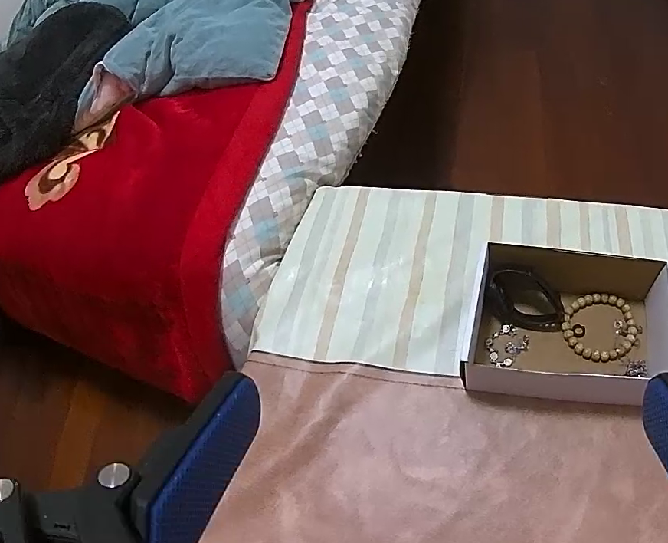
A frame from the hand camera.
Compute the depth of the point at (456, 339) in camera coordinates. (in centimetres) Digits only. 43.1
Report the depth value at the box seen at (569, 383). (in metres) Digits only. 0.333
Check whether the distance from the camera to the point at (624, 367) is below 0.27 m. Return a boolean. False
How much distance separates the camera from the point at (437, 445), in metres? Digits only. 0.381
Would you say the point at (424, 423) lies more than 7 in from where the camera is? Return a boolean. True
